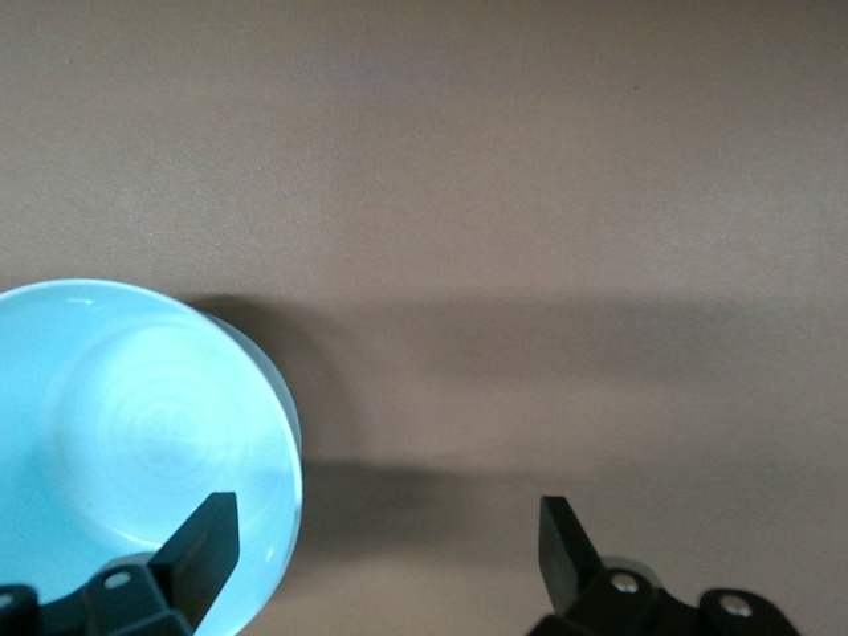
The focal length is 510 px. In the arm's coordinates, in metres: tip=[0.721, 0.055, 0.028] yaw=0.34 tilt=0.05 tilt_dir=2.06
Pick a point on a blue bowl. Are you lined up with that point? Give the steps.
Blue bowl: pixel (139, 444)
Spot straight below the gripper: (398, 474)
Gap right in the image ≈ -0.093 m
Gap up in the image ≈ 0.014 m
Image right, in the arm's axes = (cos(yaw), sin(yaw)) = (cos(0.34), sin(0.34)) = (0.943, 0.333)
Image up, in the arm's axes = (-sin(yaw), cos(yaw)) = (-0.333, 0.943)
Move = gap right × image right + gap up × image up = -0.093 × (0.943, 0.333) + 0.014 × (-0.333, 0.943) = (-0.092, -0.018) m
New position = tip + move = (0.721, 0.055) + (-0.092, -0.018) = (0.629, 0.037) m
Distance to move = √((-0.092)² + (-0.018)²) = 0.094 m
Lined up (within 0.02 m)? 0.094 ≥ 0.02, so no
